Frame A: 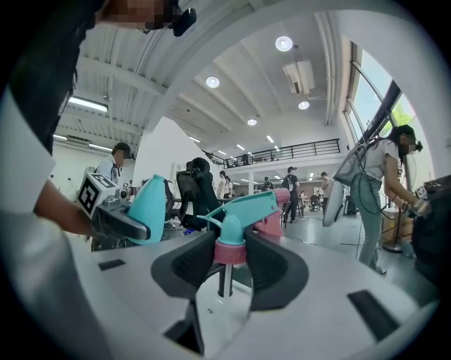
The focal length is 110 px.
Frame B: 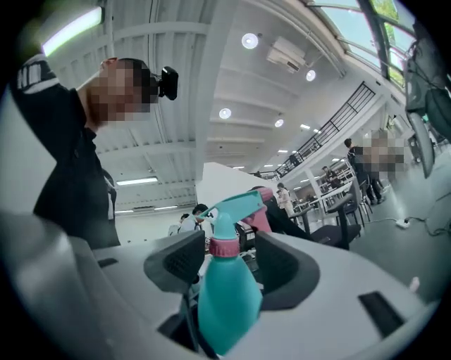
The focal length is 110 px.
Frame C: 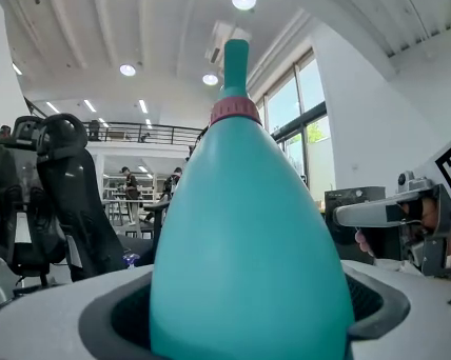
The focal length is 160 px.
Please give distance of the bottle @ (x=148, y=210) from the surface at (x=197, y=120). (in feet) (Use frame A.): 24.8
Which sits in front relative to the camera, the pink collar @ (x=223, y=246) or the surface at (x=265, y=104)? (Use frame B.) pink collar @ (x=223, y=246)
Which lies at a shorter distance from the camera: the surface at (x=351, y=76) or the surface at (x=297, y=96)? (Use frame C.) surface at (x=351, y=76)
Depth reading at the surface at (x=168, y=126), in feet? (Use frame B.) 5.4
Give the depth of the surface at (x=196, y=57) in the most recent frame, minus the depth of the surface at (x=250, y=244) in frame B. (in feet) 11.2
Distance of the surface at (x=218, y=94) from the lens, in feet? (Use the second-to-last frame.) 12.6
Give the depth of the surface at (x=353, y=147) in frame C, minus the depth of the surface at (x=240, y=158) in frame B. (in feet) -18.9
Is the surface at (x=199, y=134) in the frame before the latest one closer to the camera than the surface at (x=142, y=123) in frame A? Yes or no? Yes
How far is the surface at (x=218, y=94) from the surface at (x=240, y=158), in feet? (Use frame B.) 15.2
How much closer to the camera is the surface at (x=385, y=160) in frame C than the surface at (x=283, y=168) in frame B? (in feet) 17.2
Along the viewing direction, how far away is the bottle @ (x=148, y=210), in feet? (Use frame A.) 0.5
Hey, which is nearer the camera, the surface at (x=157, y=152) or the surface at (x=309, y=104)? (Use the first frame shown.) surface at (x=157, y=152)
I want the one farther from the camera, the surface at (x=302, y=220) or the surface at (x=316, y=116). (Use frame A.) surface at (x=316, y=116)
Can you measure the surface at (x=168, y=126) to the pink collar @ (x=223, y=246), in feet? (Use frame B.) 7.0
